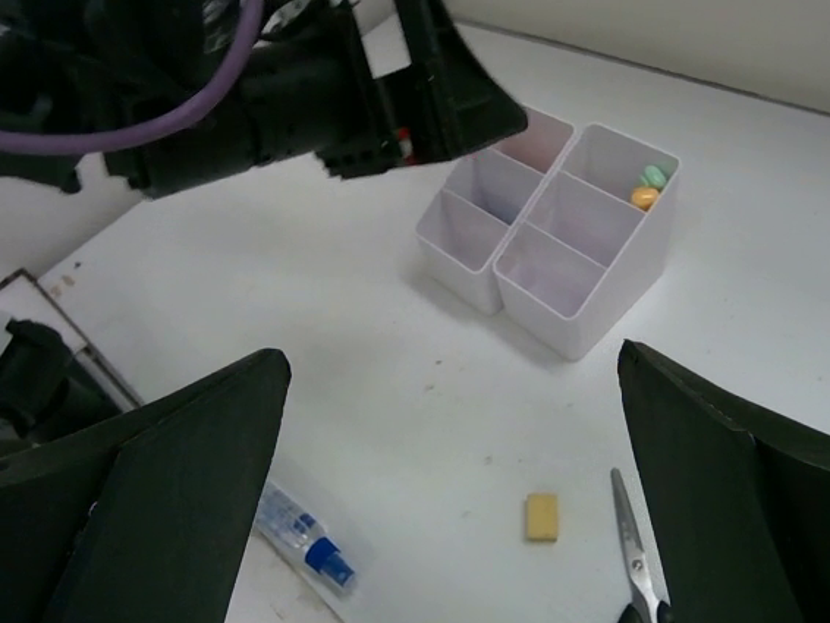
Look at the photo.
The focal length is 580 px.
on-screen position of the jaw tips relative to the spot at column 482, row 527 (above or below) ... above
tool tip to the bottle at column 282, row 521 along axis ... 72 millimeters
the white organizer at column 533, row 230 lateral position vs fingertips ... right: 59 millimeters
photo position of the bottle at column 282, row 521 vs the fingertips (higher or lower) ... lower
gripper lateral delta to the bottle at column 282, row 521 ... left: 149 millimeters
